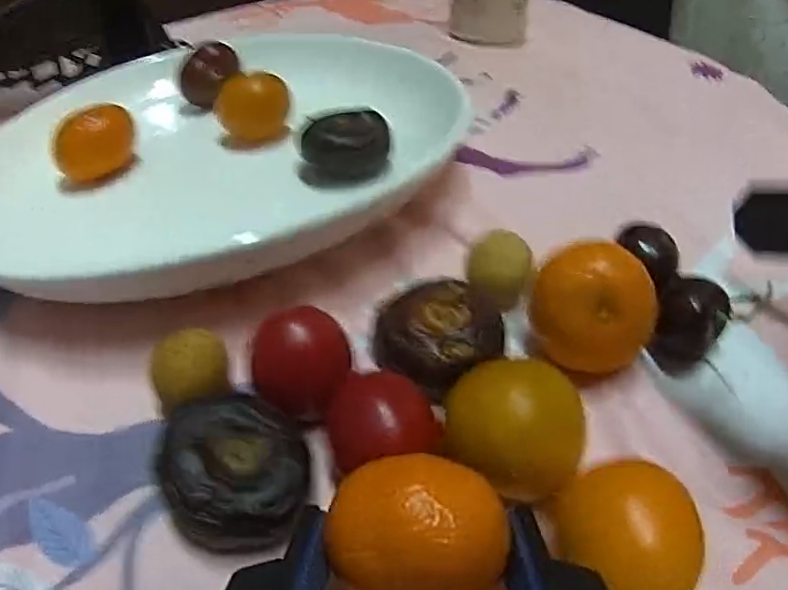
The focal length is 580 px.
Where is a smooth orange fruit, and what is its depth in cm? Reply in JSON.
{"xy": [415, 528], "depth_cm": 10.6}
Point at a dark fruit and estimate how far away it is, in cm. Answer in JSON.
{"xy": [234, 460], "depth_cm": 13.1}
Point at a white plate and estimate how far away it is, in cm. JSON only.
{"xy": [197, 216], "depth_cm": 22.3}
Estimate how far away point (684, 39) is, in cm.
131.9
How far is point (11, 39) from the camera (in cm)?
29.2
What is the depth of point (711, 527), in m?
0.141
